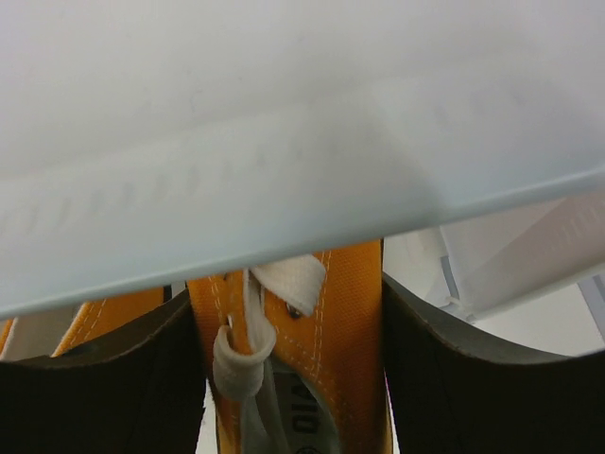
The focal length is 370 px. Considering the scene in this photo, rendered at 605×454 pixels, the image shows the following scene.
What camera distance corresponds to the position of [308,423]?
10.2 centimetres

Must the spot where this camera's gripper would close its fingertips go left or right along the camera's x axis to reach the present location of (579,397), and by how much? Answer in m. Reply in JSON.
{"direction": "right", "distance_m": 0.035}

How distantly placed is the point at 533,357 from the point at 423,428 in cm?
3.6

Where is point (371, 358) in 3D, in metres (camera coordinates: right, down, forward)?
(0.020, 0.036, 0.102)

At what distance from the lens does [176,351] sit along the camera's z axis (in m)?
0.093

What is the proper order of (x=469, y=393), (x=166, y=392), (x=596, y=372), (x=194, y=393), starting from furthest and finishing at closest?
1. (x=194, y=393)
2. (x=166, y=392)
3. (x=469, y=393)
4. (x=596, y=372)

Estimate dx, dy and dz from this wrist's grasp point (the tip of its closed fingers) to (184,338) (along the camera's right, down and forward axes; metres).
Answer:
(-0.029, 0.009, -0.049)

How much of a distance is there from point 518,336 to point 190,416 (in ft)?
1.543

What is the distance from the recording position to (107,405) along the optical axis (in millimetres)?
61

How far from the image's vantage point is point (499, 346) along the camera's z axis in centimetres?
7.5

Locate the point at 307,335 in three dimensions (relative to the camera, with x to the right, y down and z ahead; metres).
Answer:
(0.002, 0.027, 0.092)

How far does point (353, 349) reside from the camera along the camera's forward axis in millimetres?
98

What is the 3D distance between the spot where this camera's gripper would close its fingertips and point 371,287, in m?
0.053

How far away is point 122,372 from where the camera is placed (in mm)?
66

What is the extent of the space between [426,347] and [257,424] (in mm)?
49

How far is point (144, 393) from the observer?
0.244ft

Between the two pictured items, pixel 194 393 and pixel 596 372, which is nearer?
pixel 596 372

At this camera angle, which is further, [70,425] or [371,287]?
[371,287]

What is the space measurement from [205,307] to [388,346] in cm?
6.2

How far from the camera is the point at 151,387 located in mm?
78

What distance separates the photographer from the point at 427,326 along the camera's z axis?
89mm

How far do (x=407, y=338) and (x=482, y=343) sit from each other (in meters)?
0.024

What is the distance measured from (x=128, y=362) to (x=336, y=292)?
50 millimetres

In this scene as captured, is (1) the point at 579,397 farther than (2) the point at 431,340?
No

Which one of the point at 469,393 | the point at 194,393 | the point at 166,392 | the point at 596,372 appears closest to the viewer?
the point at 596,372

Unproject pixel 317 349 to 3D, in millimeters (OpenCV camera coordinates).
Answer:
(4, 31, 94)
